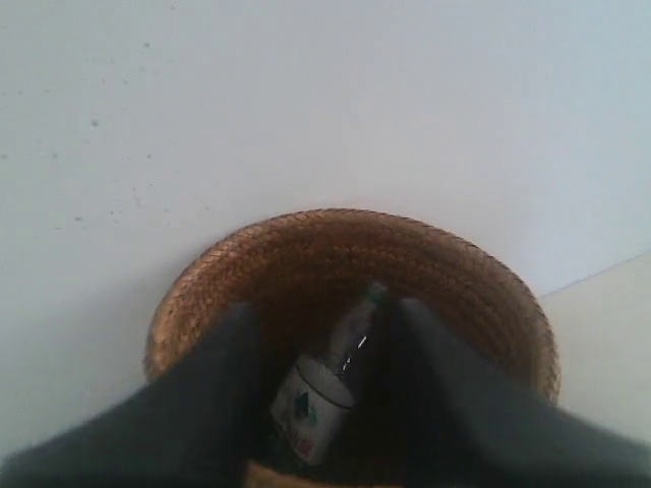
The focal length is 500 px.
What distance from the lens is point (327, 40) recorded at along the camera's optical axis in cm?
35.7

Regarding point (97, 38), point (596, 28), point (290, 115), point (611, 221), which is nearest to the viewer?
point (97, 38)

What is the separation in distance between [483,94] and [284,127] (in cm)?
18.7

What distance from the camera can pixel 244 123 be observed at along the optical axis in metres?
0.362

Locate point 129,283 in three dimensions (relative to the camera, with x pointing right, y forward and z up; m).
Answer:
(-0.150, 0.388, -0.048)

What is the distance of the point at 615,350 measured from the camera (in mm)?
615

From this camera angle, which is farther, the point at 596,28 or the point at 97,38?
the point at 596,28

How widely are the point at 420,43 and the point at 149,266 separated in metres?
0.272

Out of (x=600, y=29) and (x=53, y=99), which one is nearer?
(x=53, y=99)

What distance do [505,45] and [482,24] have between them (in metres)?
0.033

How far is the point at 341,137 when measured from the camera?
1.322ft

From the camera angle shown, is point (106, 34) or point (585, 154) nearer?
point (106, 34)

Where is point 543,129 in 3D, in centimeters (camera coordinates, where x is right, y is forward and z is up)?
(21.7, 49.8, 9.1)

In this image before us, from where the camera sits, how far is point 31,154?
31.4cm

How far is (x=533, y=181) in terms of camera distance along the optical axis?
0.530 meters

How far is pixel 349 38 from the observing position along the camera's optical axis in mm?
363

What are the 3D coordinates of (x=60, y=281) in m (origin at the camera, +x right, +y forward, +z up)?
(-0.189, 0.364, -0.043)

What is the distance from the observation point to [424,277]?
1.409ft

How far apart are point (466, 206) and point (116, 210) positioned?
1.076 feet

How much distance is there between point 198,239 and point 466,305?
8.65 inches

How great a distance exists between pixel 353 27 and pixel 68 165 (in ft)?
0.706

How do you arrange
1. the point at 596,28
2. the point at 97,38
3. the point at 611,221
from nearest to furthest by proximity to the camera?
the point at 97,38 < the point at 596,28 < the point at 611,221

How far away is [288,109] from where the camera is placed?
37.1 centimetres
